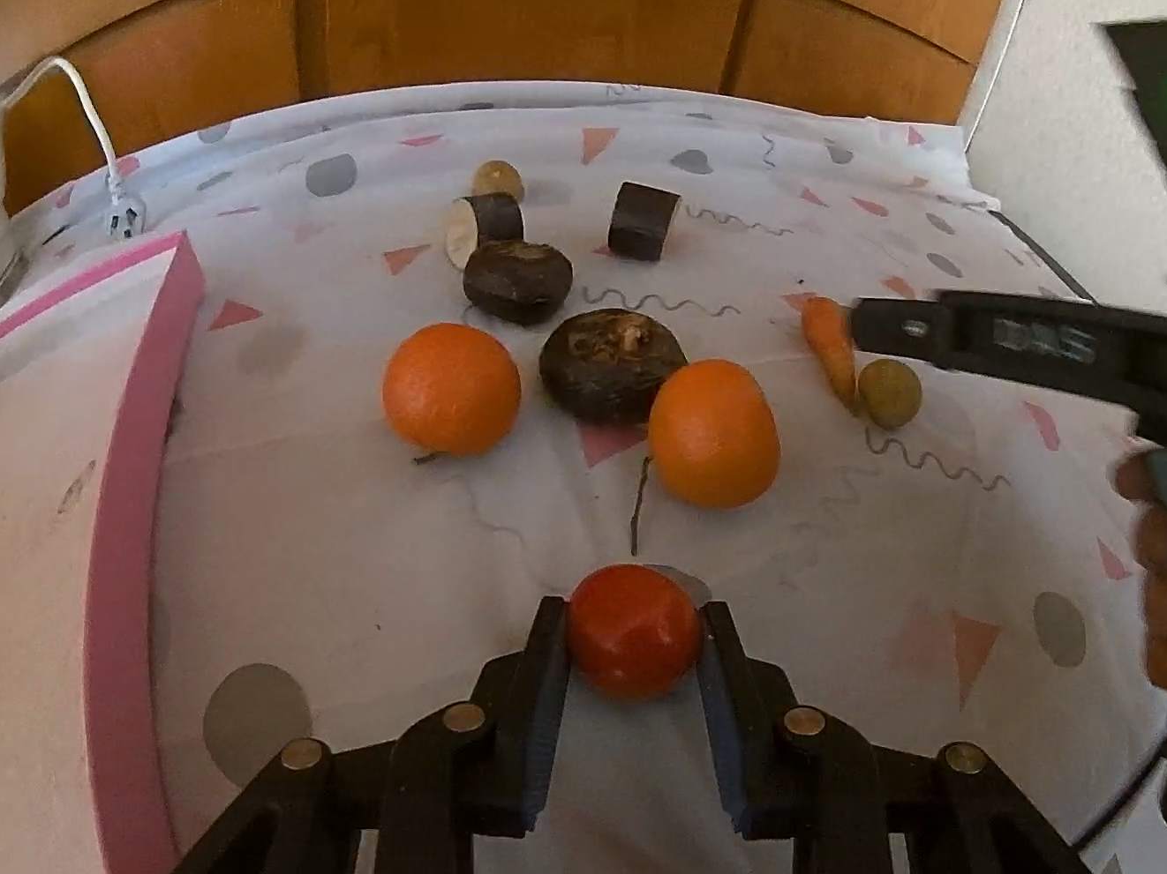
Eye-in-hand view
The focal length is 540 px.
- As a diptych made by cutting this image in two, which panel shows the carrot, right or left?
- Right
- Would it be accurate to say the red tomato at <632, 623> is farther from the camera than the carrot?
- No
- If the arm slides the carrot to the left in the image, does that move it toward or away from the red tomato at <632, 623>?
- Toward
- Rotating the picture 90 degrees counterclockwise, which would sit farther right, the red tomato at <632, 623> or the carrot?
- The red tomato
